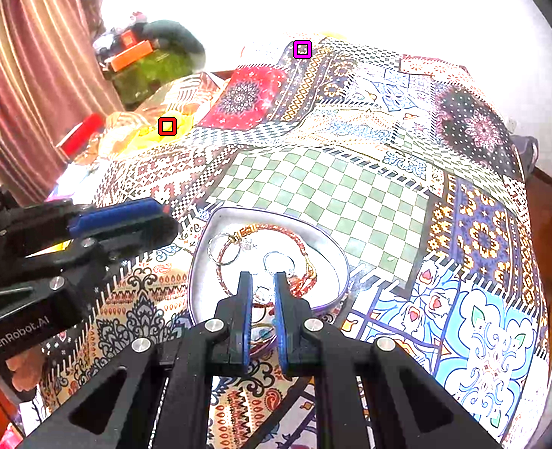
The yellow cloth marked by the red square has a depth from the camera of 0.52 meters.
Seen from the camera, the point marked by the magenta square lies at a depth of 0.47 meters.
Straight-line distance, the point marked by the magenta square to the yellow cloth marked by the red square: 0.40 meters.
